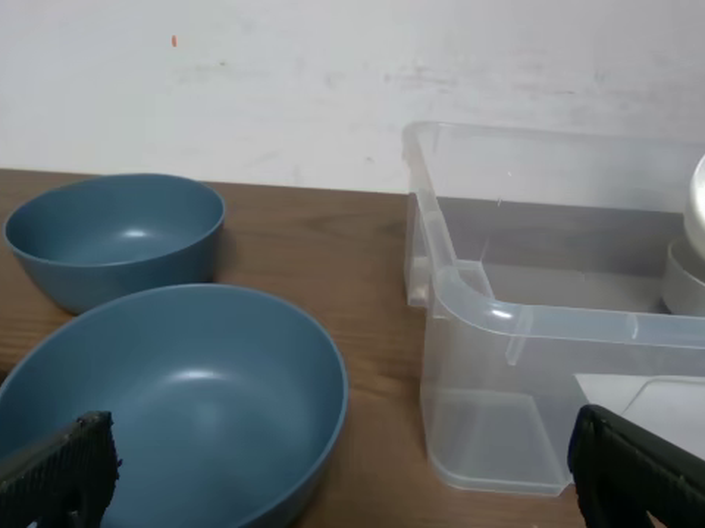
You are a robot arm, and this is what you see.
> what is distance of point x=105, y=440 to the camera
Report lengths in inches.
3.6
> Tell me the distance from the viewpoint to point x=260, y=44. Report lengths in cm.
52.0
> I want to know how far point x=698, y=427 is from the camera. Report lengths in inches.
8.9
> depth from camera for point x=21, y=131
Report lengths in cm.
57.2
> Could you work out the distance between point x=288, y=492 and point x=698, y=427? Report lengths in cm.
19.2
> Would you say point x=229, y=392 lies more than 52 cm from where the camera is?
no
